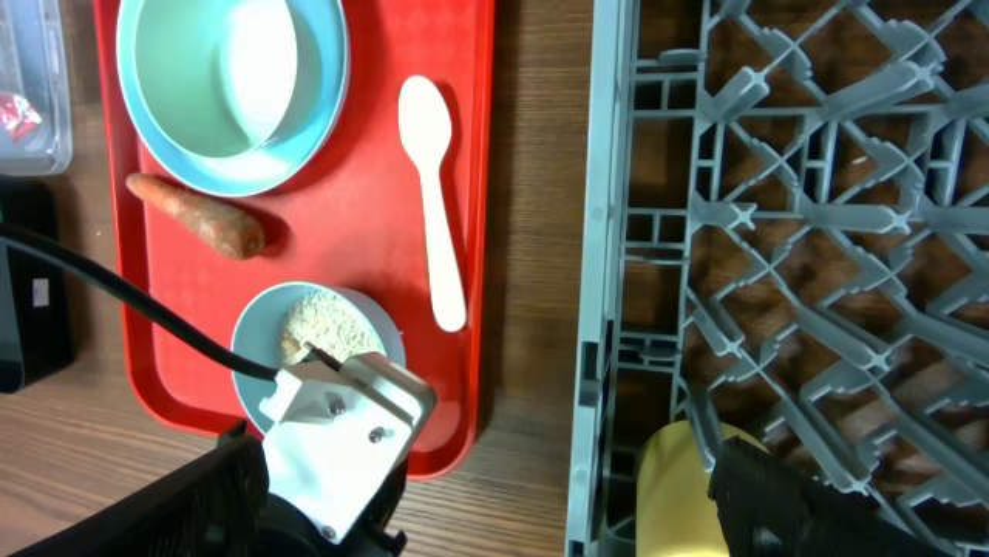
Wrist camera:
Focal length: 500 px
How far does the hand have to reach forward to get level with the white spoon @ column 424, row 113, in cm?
about 25.0 cm

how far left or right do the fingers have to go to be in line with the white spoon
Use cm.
left: 4.2 cm

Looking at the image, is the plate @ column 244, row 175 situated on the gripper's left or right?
left

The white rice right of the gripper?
no

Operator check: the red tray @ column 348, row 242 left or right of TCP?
left

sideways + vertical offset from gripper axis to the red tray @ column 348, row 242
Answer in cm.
left: 10.0 cm and down: 5.1 cm

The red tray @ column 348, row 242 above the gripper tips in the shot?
yes

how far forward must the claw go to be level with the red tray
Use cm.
about 25.4 cm

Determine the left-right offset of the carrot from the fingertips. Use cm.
left: 18.2 cm

